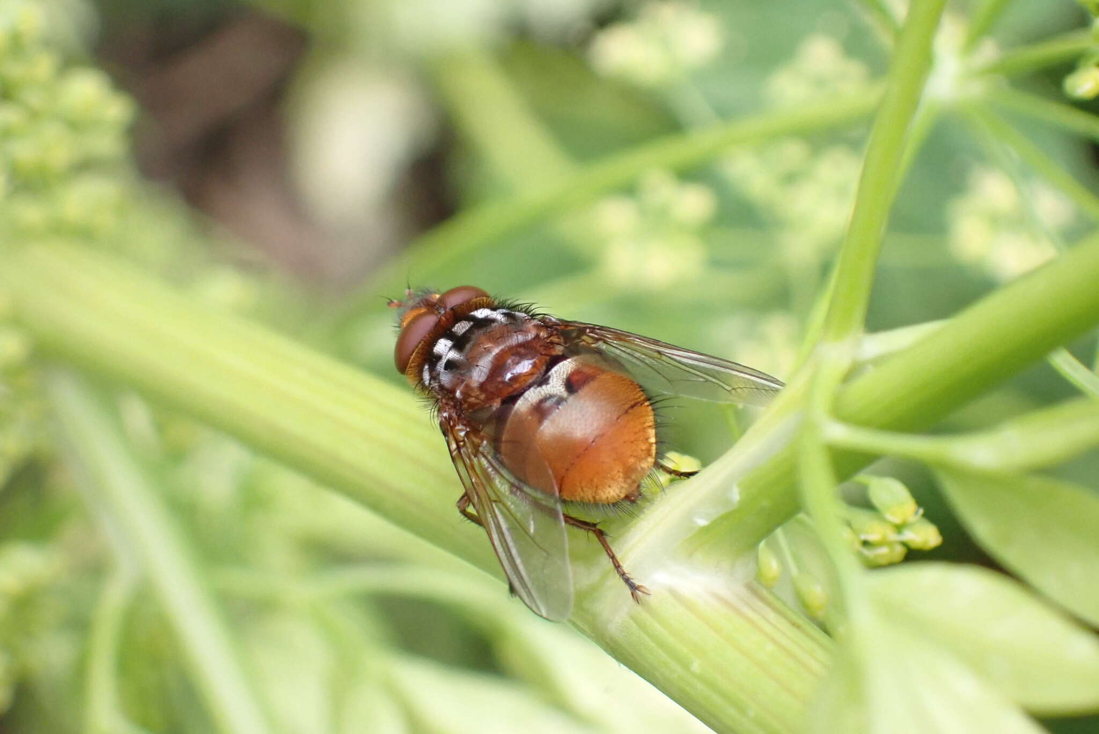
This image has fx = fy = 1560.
the flower cluster near (862, 536) depth (from camera) ... 4.6cm
the orange fly near (547, 421) camera range ... 5.6cm
nearer of the point at (557, 425) and the point at (175, 435) ... the point at (557, 425)
the point at (16, 98) depth estimate ... 6.3cm
depth to the point at (1006, 484) ... 4.0cm
